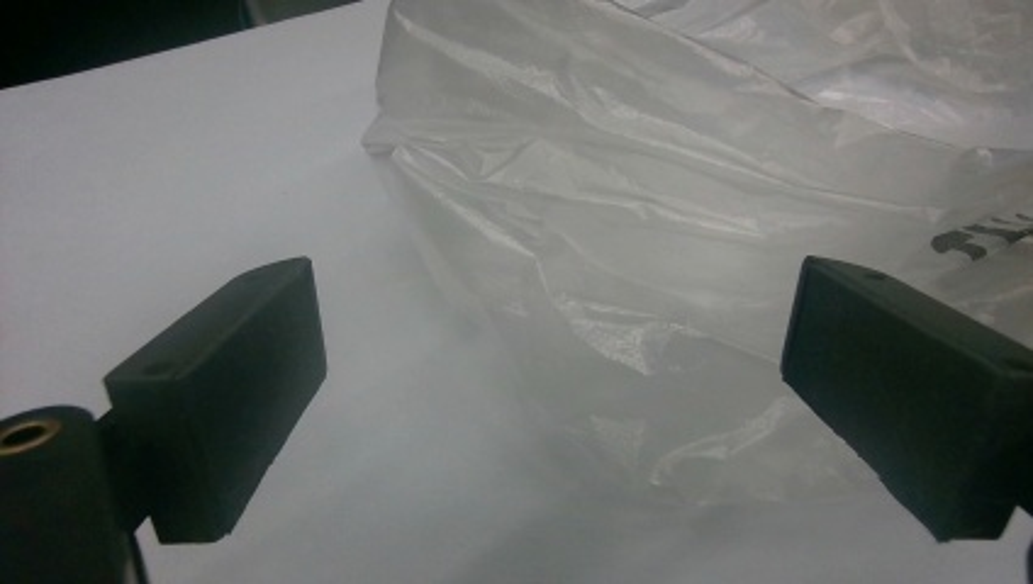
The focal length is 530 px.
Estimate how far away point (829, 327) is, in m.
0.084
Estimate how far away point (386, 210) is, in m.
0.228
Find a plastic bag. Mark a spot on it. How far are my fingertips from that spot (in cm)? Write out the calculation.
Where the fingertips would meet: at (563, 301), depth ≈ 11.2 cm
Plastic bag: at (622, 178), depth ≈ 13.8 cm
Forward = object depth - fingertip depth = 13.8 - 11.2 = 2.6 cm
Right of the fingertips ≈ 1.8 cm
Down from the fingertips ≈ -3.2 cm
Straight-line distance = sqrt(forward^2 + right^2 + down^2) = sqrt(2.6^2 + 1.8^2 + (-3.2)^2) = 4.5 cm
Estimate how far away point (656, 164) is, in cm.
13.2
